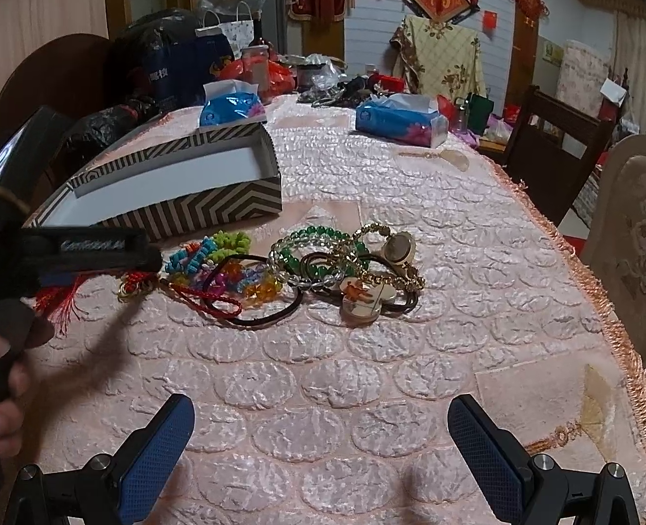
distance camera the surface at (x=149, y=226)
Answer in a sentence.

Measured from the camera, the surface at (x=149, y=226) is 23.5 centimetres away.

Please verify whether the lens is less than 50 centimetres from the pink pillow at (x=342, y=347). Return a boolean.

No pink pillow in view, so I can't say.

I need the actual distance from the box at (x=196, y=203) to the surface at (x=553, y=272), not the on-screen one. Answer in a sentence.

Going straight from the box at (x=196, y=203) to the surface at (x=553, y=272) covers 32.0 centimetres.

Tell me how far into the scene the surface at (x=315, y=241) sits, measured from the camera. Answer in a sentence.

Looking through the camera, the surface at (x=315, y=241) is about 23.4 centimetres away.

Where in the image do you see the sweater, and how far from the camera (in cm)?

The camera can't see the sweater from here.

